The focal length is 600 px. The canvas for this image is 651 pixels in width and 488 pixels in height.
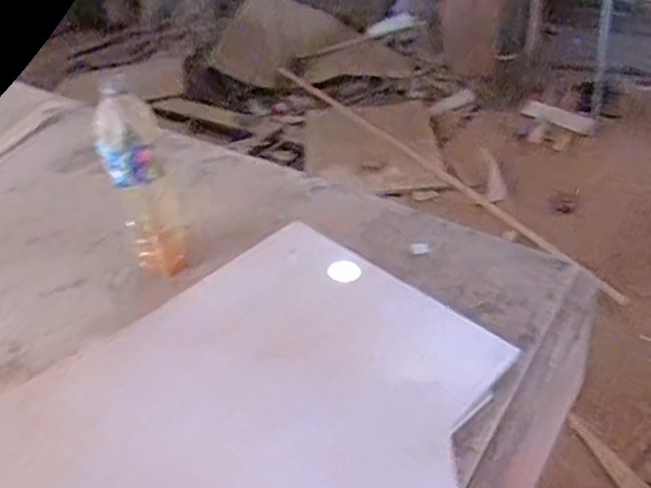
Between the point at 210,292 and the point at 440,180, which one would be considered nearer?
the point at 210,292

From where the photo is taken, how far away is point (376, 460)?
67.1 cm

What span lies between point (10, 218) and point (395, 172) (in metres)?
1.70

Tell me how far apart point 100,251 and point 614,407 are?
4.699 feet

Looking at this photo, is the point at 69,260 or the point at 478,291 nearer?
the point at 478,291

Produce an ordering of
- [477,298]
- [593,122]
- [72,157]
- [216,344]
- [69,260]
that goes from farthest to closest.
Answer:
[593,122]
[72,157]
[69,260]
[477,298]
[216,344]

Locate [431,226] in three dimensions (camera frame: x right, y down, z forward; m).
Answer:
(0.180, -0.030, 1.017)

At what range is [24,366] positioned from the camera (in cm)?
84.5

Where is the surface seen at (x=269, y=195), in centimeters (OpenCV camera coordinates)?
(-11.0, -9.6, 117.3)

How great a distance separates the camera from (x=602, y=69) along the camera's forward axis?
2.27m

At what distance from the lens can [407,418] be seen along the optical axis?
27.02 inches

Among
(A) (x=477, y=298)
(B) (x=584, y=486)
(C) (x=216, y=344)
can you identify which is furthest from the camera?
(B) (x=584, y=486)

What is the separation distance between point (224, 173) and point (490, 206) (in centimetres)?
146.9

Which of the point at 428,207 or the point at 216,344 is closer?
the point at 216,344

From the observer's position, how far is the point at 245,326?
0.73m

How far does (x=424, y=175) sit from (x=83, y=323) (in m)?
1.81

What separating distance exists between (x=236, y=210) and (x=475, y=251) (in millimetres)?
479

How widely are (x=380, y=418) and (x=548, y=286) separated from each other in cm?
37.6

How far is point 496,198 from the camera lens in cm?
237.2

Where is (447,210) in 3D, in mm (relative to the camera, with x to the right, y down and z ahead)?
(499, -139, 2450)

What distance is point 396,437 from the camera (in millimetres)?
678

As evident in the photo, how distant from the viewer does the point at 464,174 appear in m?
2.41

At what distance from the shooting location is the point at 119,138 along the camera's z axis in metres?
0.80
